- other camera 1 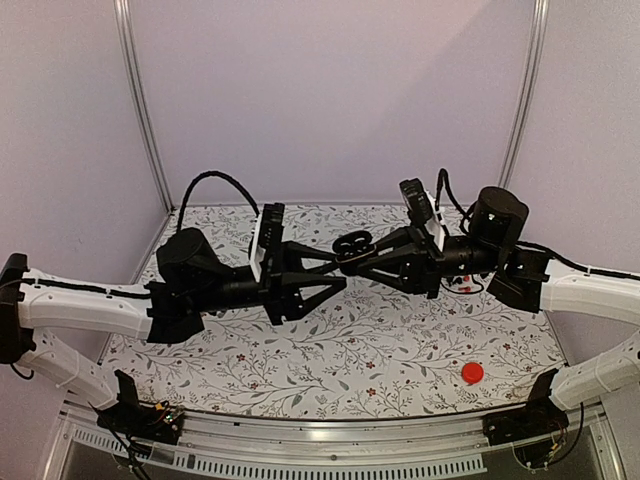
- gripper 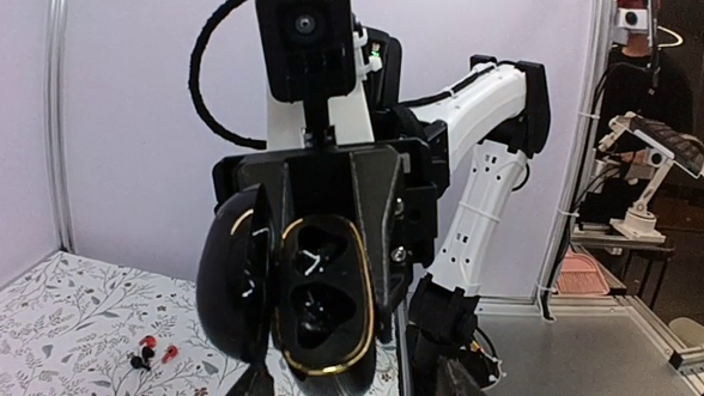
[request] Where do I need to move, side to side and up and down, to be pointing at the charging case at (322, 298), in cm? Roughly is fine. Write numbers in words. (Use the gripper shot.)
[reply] Left: one centimetre, then up: two centimetres.
